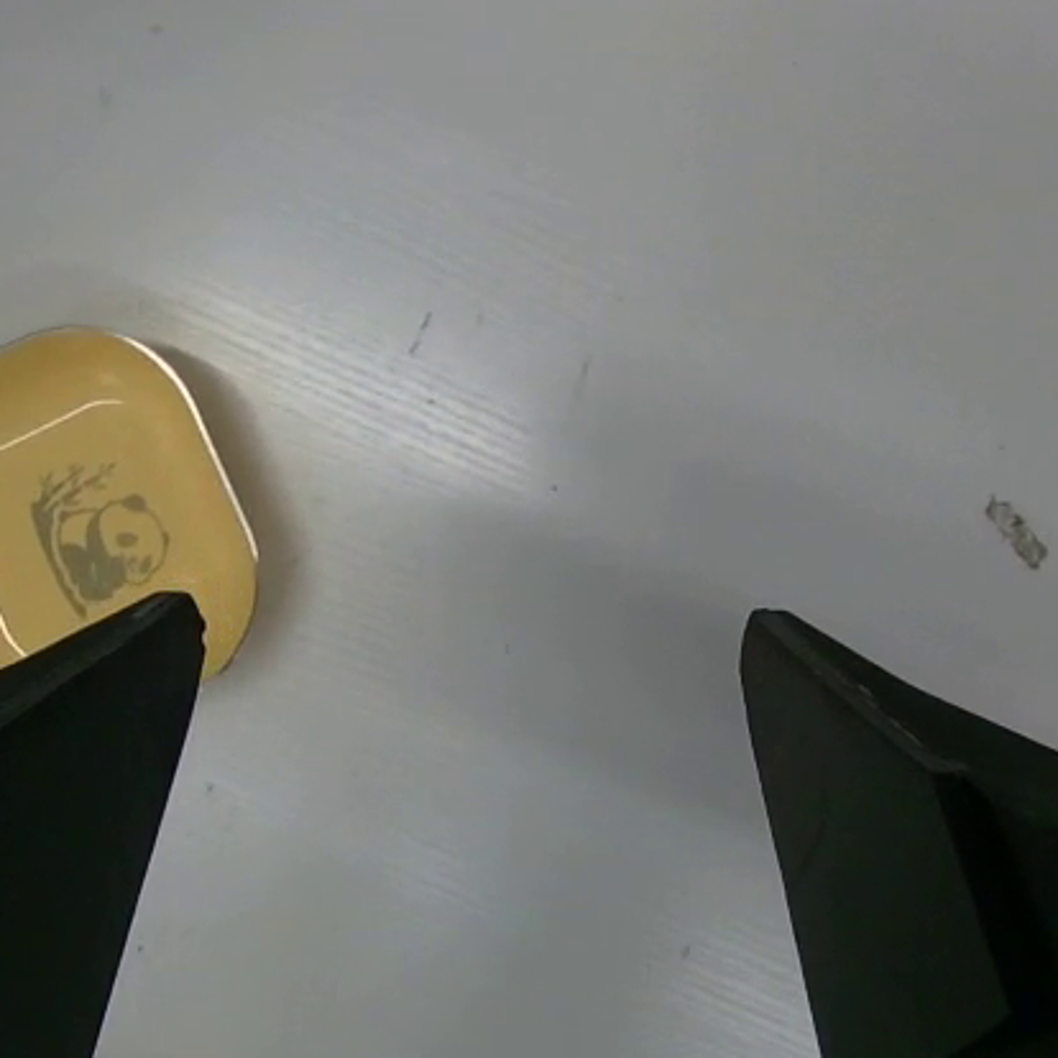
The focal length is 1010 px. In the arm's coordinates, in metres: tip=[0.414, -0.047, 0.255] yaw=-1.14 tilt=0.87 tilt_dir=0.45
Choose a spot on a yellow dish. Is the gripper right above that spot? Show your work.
Yellow dish: at (37, 489)
Spot straight below the gripper: (505, 547)
Error right in the image ≈ -0.185 m
Error up in the image ≈ 0.020 m
Image right, in the arm's axes = (cos(yaw), sin(yaw)) = (cos(-1.14), sin(-1.14)) = (0.418, -0.909)
Image up, in the arm's axes = (-sin(yaw), cos(yaw)) = (0.909, 0.418)
Move = error right × image right + error up × image up = -0.185 × (0.418, -0.909) + 0.020 × (0.909, 0.418) = (-0.059, 0.177) m
Goal = tip + move = (0.414, -0.047) + (-0.059, 0.177) = (0.355, 0.130) m
Length of the move = √((-0.059)² + 0.177²) = 0.187 m
Lined up (within 0.02 m)? 0.187 ≥ 0.02, so no
